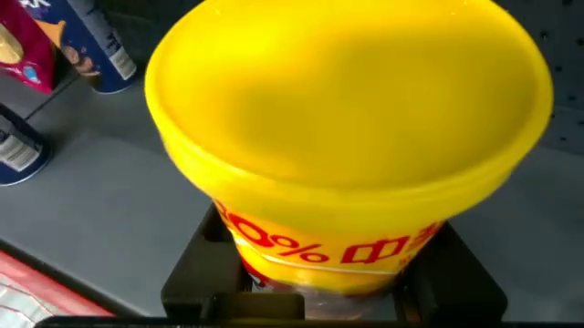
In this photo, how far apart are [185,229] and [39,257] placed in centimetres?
12.9

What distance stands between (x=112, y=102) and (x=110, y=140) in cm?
6.4

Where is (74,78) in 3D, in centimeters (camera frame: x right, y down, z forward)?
(-29.5, -11.7, 40.3)

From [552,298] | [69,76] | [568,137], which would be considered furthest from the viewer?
[69,76]

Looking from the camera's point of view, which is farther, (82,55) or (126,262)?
(82,55)

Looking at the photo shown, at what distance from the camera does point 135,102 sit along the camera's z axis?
0.377 meters

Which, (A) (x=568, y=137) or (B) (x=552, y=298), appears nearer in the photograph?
(B) (x=552, y=298)

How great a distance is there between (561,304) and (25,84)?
639 mm

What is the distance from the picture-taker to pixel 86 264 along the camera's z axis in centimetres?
26.1

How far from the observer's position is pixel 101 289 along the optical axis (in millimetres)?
249

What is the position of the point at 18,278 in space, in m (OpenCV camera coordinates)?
(-0.241, 0.099, 0.263)

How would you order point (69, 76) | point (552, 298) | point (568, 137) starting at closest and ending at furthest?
point (552, 298) → point (568, 137) → point (69, 76)

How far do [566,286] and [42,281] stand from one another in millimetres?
432

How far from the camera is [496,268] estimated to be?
248mm

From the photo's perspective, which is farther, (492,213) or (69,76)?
(69,76)

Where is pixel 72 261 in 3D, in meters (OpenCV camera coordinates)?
(-0.194, 0.085, 0.263)

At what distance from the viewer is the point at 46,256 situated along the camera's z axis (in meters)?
0.266

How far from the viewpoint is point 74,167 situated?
12.74 inches

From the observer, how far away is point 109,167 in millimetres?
323

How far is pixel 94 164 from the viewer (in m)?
0.325

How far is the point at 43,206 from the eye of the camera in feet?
0.974

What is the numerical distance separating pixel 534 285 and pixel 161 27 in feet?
1.633

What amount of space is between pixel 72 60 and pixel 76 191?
0.153 m
